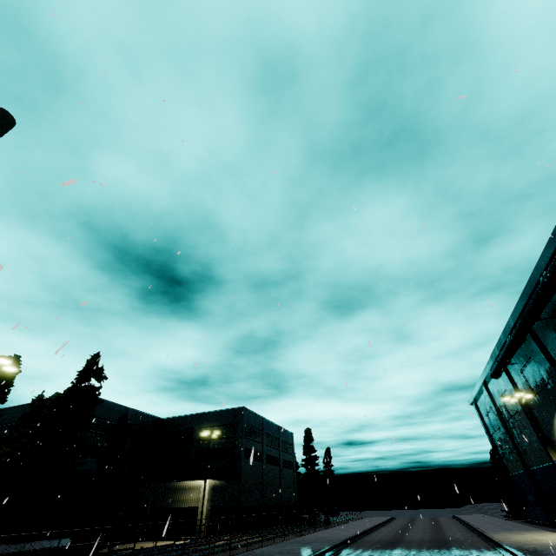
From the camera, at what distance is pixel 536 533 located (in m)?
23.5

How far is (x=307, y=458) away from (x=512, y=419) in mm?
53762

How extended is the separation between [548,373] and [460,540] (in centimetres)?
1633

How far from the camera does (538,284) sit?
21359mm

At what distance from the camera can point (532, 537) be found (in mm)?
21656

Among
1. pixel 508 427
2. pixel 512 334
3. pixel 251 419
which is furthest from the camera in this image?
pixel 251 419

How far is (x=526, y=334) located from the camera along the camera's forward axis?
24312 mm

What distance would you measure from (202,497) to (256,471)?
51.5 ft

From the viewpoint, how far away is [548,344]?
2348 cm

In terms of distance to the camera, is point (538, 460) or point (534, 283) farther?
point (538, 460)

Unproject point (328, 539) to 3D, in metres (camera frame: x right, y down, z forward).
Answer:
(4.69, 24.11, 25.67)

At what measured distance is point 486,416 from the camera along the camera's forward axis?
4462 cm

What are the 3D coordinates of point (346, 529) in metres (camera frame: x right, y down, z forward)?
(8.44, 31.13, 34.41)

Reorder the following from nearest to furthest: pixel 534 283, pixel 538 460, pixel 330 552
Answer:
pixel 330 552 → pixel 534 283 → pixel 538 460

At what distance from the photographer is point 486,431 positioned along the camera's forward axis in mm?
44969

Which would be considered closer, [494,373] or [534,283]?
[534,283]

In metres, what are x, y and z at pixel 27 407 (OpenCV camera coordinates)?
(-36.51, 18.79, 40.50)

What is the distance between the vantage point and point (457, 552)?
18.7 m

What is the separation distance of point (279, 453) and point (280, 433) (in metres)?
3.48

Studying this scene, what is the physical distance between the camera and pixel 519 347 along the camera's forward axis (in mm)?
26062

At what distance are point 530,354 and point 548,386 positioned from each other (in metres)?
2.94

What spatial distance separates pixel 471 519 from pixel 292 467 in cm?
3094
